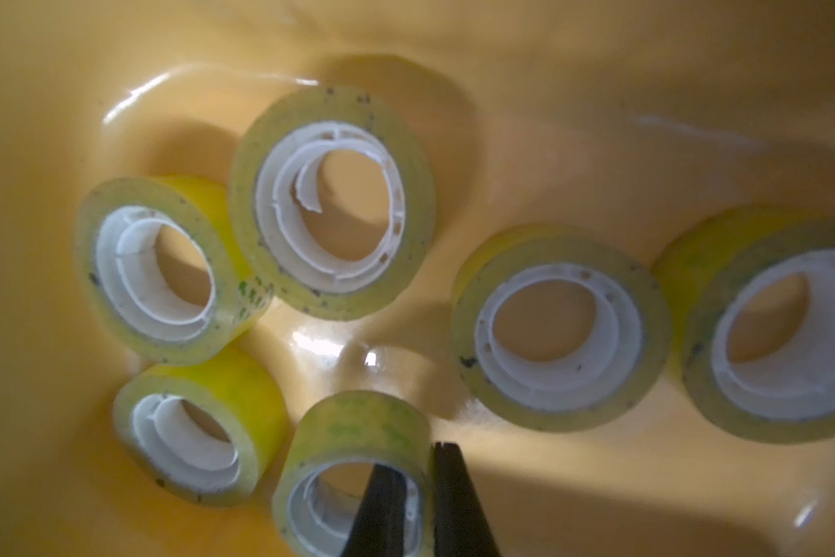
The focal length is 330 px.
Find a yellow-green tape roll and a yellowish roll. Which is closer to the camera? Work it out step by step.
Yellow-green tape roll: at (567, 393), depth ≈ 7.9 cm
Yellowish roll: at (209, 469), depth ≈ 10.5 cm
Depths: 7.9 < 10.5
Answer: yellow-green tape roll
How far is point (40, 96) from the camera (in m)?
0.08
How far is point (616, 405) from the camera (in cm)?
7.6
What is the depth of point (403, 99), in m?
0.08
